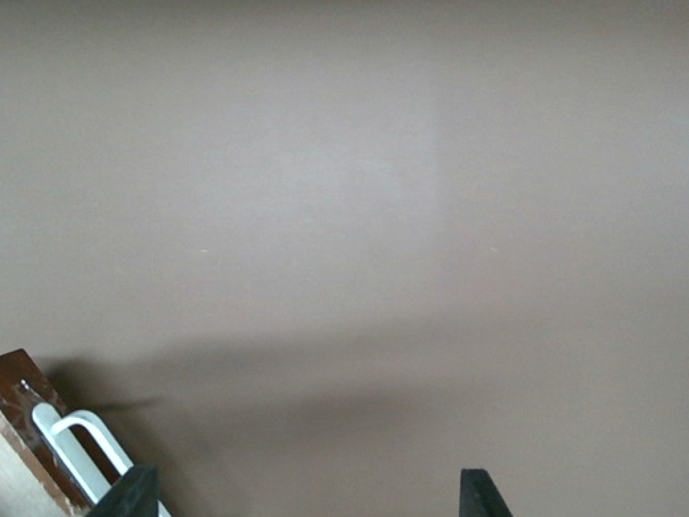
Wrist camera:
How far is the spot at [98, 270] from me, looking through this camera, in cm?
~57.8 centimetres
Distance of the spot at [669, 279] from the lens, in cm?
~61.3 centimetres
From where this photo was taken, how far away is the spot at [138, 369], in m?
~0.587 metres
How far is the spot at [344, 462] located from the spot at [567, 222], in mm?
~389 millimetres
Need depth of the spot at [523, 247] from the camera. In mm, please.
~602 millimetres
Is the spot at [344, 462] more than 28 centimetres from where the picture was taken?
yes
